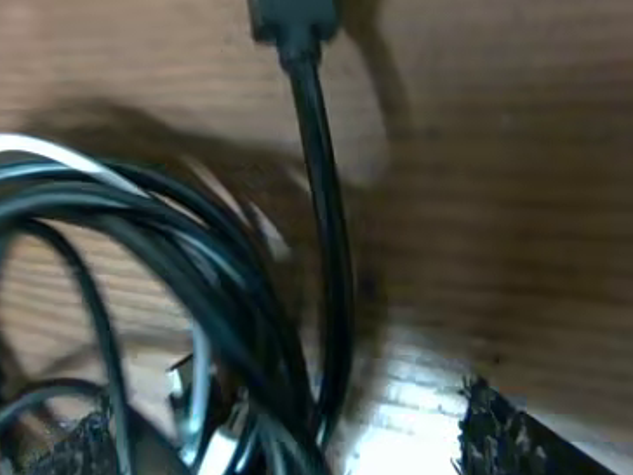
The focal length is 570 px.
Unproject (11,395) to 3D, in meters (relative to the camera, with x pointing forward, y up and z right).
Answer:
(0.145, -0.043, -0.083)

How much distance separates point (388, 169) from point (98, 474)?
73 mm

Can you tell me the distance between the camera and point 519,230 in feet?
0.334

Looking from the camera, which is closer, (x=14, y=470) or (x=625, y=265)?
(x=625, y=265)

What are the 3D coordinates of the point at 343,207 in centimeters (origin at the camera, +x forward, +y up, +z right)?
(10.3, 0.5, 0.5)

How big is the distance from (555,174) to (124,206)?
0.079 meters

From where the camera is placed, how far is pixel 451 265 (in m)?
0.106

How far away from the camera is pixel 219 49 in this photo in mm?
116

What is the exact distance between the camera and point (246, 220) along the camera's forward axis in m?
0.119

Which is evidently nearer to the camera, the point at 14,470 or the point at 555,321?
the point at 555,321

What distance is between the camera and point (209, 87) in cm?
11.8

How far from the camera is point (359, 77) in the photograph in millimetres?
108

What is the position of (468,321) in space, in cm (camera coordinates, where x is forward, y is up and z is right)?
(10.6, -1.5, 2.8)

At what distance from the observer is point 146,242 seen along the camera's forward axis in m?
0.107

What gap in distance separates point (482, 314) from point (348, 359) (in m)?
0.026

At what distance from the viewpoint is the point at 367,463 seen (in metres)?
0.116

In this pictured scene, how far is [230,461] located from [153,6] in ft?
0.324

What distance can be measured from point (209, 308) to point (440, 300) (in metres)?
0.043

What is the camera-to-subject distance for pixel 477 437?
9.2 cm

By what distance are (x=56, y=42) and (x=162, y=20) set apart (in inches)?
1.18
